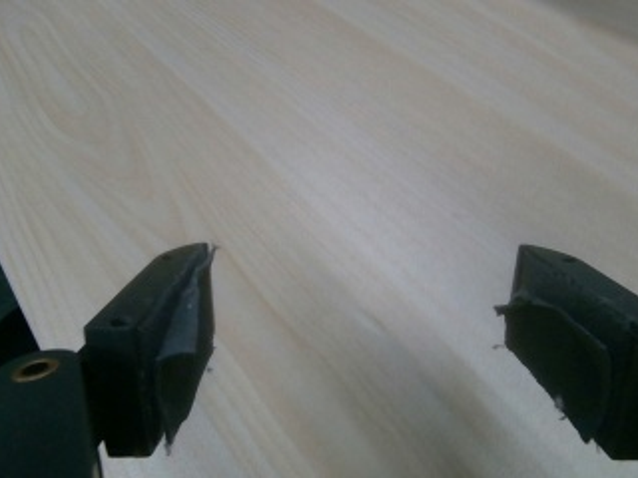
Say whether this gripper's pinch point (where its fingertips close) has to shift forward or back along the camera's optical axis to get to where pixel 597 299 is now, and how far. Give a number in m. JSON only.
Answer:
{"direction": "back", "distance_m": 0.041}

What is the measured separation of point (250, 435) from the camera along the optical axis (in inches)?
5.28

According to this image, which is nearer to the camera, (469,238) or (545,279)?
(545,279)

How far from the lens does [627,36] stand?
18.3cm

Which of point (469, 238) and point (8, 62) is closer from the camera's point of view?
point (469, 238)

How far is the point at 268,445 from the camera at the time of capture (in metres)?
0.132

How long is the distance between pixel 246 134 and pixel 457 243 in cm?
10.0

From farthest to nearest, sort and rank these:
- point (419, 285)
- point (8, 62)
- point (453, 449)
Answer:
point (8, 62) → point (419, 285) → point (453, 449)

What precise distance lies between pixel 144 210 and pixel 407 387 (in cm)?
12.4

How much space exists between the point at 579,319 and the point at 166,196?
0.156 metres

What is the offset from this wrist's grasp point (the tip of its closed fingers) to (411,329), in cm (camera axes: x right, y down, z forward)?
(2.1, 2.3, 2.9)

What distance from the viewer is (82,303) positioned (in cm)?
16.4

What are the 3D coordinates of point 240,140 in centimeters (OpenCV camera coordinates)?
(-3.4, -4.3, 18.8)

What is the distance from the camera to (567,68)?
180mm

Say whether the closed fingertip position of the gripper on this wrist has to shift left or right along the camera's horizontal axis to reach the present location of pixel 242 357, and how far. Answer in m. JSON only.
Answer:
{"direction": "left", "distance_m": 0.035}

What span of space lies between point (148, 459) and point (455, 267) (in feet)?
0.385

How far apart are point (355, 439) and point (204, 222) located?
0.098 m

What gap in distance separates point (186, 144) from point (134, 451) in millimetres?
148

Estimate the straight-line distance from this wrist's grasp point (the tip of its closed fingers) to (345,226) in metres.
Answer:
0.051

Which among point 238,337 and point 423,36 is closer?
point 238,337

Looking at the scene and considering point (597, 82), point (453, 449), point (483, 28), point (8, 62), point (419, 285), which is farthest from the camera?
point (8, 62)

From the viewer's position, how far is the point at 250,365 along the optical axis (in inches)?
5.67

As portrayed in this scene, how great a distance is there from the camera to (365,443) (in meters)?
0.128

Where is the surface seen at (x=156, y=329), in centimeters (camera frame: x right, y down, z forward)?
(-2.6, 1.5, 7.1)

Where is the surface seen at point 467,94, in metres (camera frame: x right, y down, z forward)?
(0.062, -0.061, 0.181)

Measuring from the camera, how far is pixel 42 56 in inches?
9.38

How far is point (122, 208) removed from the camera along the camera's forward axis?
18.2 centimetres
